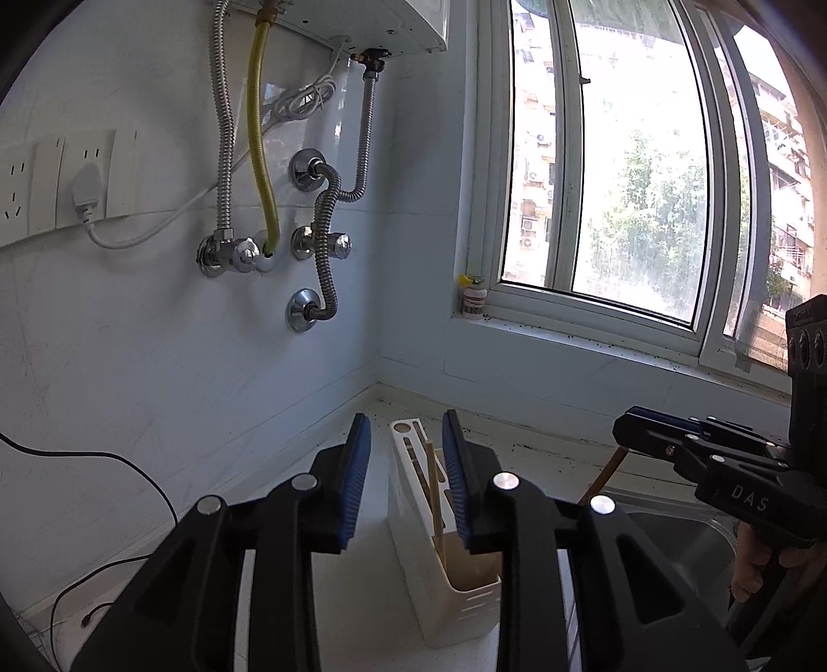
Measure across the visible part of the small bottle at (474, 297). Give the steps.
Physical size ≈ 8.4 cm
Endpoints: (471, 275), (477, 319)
Size in pixels = √((477 - 471)² + (319 - 275)²) = 44 px
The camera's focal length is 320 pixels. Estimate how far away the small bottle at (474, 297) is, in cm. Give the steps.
Depth = focal length × physical size / size in pixels = 320 × 8.4 / 44 = 61.1 cm
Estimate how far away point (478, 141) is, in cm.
51.1
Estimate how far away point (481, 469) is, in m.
0.086
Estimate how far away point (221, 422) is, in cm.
35.7
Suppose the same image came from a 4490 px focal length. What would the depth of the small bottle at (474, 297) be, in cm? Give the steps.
Depth = focal length × physical size / size in pixels = 4490 × 8.4 / 44 = 857.2 cm
